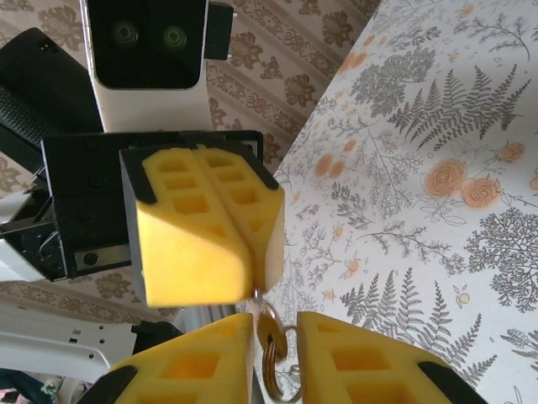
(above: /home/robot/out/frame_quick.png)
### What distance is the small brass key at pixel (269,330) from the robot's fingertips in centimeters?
0.4 cm.

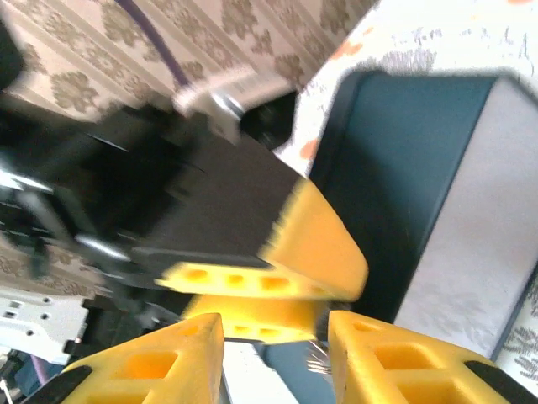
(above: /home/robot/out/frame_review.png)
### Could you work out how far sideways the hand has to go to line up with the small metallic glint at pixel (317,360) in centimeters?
Right 2.0 cm.

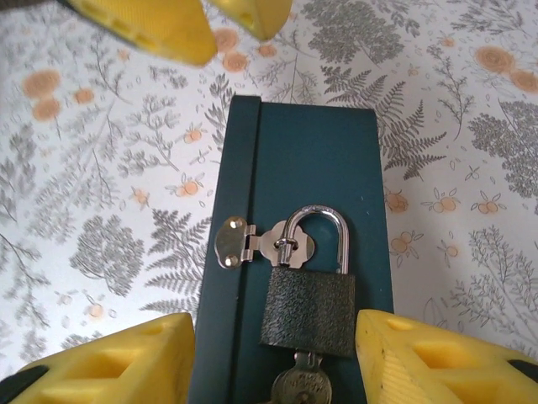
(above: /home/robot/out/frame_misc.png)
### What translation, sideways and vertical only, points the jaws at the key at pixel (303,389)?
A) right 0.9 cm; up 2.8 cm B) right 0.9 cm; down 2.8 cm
B

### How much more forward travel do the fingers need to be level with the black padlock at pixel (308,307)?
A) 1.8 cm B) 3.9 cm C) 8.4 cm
A

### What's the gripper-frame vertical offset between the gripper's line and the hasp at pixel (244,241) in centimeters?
Up 0.1 cm.

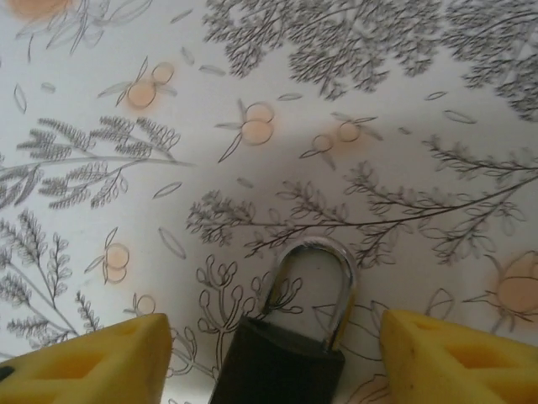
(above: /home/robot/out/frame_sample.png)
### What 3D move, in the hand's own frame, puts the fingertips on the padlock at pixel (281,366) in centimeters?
Right 0.2 cm; down 0.5 cm; back 0.9 cm.

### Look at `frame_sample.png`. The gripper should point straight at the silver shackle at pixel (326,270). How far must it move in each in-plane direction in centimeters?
Right 1.6 cm; up 1.0 cm.

